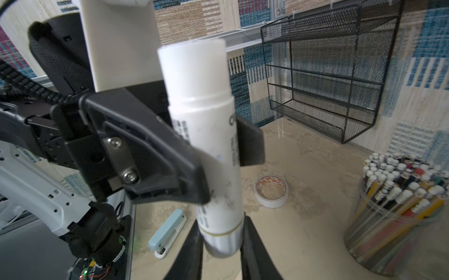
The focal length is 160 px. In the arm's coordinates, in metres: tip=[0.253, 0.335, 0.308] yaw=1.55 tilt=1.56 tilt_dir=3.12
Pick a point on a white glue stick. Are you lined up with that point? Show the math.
White glue stick: pixel (194, 62)
Spot straight below the gripper: (220, 228)
Error right in the image: about 0.009 m, after correcting for the viewing angle (in raw pixels, the point is left of the landing spot)
Error up in the image: about -0.009 m, after correcting for the viewing angle (in raw pixels, the point is above the landing spot)
Image right, in the arm's axes = (cos(yaw), sin(yaw)) = (cos(1.55), sin(1.55)) = (0.021, 1.000)
Image up, in the arm's axes = (-sin(yaw), cos(yaw)) = (-1.000, 0.021)
Move = error right * image right + error up * image up = 0.009 * (0.021, 1.000) + (-0.009) * (-1.000, 0.021) = (0.009, 0.009) m
New position = tip + move = (0.253, 0.335) + (0.009, 0.009) = (0.262, 0.344) m
Distance to move = sqrt(0.009^2 + 0.009^2) = 0.013 m
Lined up (within 0.02 m)? 0.013 < 0.02, so yes
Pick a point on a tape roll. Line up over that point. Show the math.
Tape roll: pixel (272, 203)
Spot straight below the gripper: (220, 228)
Error right in the image: about 0.080 m
Error up in the image: about 0.221 m
Image right, in the arm's axes = (cos(yaw), sin(yaw)) = (cos(1.55), sin(1.55)) = (0.021, 1.000)
Image up, in the arm's axes = (-sin(yaw), cos(yaw)) = (-1.000, 0.021)
Move = error right * image right + error up * image up = 0.080 * (0.021, 1.000) + 0.221 * (-1.000, 0.021) = (-0.219, 0.085) m
New position = tip + move = (0.253, 0.335) + (-0.219, 0.085) = (0.034, 0.420) m
Distance to move = sqrt((-0.219)^2 + 0.085^2) = 0.235 m
Lined up to begin with (within 0.02 m)? 0.235 >= 0.02, so no
